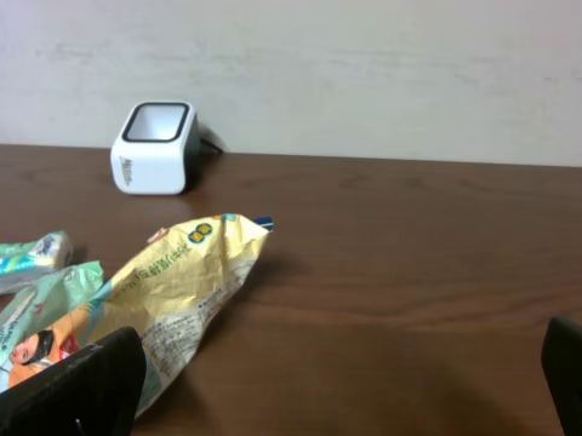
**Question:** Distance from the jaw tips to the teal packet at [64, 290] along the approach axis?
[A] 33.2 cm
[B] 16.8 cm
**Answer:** [B] 16.8 cm

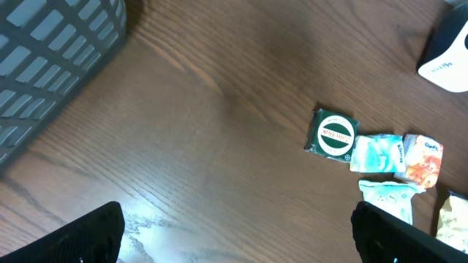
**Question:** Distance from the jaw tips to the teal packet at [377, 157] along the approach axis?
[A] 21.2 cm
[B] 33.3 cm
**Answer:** [A] 21.2 cm

